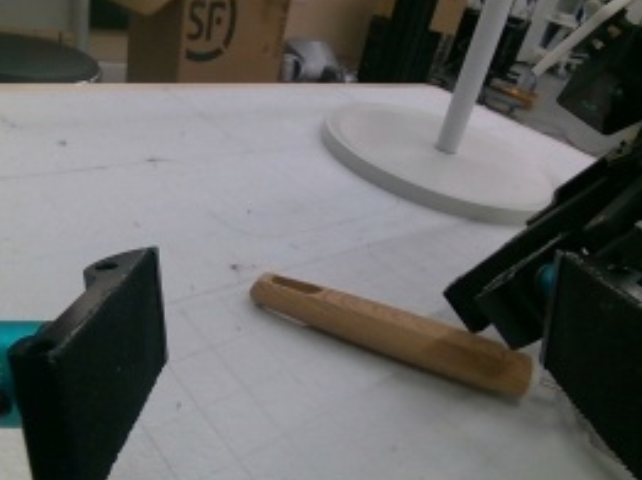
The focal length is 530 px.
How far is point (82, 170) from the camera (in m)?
0.310
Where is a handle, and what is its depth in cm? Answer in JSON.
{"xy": [373, 326], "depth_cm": 22.1}
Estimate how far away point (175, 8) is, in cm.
168.0
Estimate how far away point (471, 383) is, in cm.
22.1
